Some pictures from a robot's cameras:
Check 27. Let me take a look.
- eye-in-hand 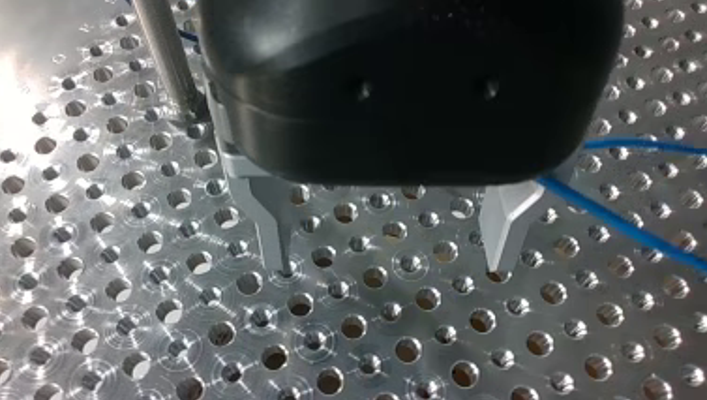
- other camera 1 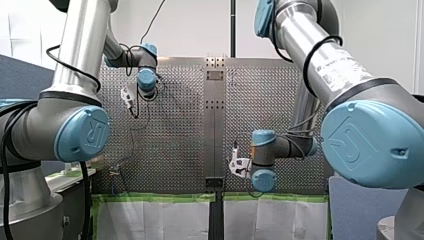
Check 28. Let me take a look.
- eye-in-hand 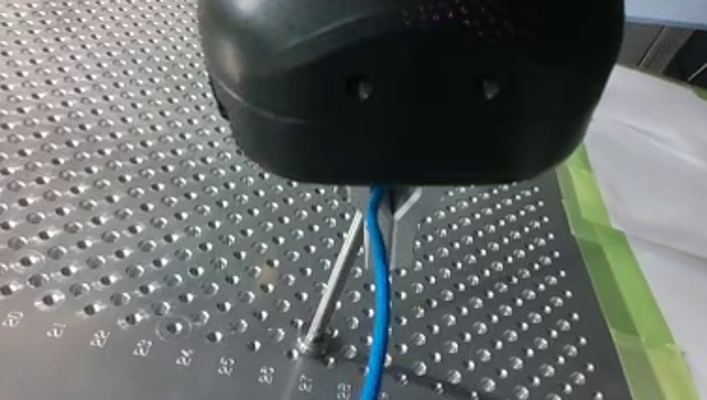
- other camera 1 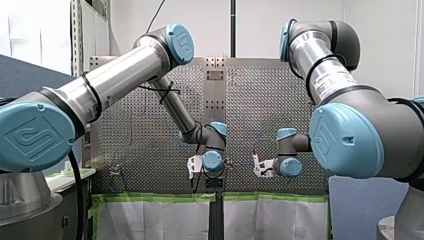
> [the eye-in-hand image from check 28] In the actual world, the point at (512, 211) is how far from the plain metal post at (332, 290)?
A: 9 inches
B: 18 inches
A
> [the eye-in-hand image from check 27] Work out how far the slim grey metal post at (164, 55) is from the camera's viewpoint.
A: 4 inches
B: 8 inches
B
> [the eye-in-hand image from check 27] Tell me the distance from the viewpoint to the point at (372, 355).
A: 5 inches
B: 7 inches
B
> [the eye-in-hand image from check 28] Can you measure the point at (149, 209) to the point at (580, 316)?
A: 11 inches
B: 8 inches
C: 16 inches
A
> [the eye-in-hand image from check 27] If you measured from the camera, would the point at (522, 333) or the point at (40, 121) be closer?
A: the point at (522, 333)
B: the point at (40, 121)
A
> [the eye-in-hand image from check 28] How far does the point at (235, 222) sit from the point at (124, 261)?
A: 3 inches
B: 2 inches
A
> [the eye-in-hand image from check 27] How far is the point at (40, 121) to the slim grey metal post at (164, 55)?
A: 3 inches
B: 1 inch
A
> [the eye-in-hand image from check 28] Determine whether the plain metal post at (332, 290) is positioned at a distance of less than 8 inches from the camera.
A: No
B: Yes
A
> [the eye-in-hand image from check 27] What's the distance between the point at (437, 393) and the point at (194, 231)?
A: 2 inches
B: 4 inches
B
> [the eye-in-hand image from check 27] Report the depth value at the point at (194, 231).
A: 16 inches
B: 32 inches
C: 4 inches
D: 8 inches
D
